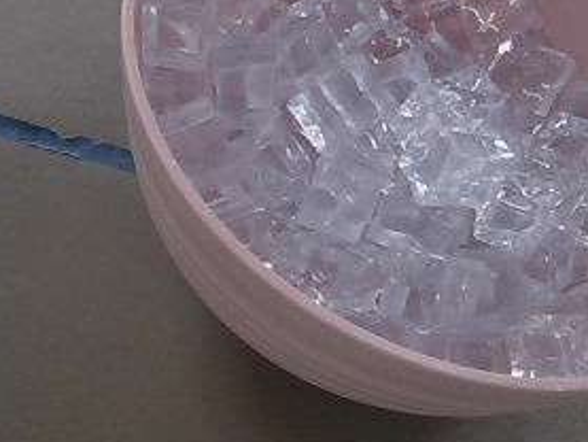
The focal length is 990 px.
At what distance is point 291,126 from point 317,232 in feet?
0.12

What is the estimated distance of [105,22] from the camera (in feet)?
1.27

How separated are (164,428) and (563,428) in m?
0.14

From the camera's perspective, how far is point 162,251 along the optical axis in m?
0.34

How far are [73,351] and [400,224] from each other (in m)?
0.11

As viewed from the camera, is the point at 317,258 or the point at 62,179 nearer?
the point at 317,258

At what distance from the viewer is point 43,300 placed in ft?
1.04

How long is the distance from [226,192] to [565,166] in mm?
118

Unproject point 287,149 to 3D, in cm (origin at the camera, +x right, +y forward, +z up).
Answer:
(-0.2, 30.5, 2.2)

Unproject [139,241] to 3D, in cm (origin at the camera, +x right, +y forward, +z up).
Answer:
(-5.4, 34.1, -0.7)

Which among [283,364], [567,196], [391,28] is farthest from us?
[391,28]

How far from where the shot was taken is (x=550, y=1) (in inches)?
14.68

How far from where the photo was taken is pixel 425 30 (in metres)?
0.36

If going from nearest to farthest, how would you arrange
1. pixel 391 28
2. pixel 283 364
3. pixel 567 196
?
1. pixel 283 364
2. pixel 567 196
3. pixel 391 28

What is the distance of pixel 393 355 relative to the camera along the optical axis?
24.0 cm

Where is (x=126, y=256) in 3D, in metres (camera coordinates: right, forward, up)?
(-0.058, 0.337, -0.012)

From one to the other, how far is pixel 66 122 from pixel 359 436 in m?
0.15

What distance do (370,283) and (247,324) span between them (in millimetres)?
43

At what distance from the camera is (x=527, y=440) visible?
1.138 feet

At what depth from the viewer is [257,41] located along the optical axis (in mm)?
318

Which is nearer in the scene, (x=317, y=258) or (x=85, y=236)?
(x=317, y=258)

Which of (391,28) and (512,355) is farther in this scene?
(391,28)

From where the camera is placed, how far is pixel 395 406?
0.28m
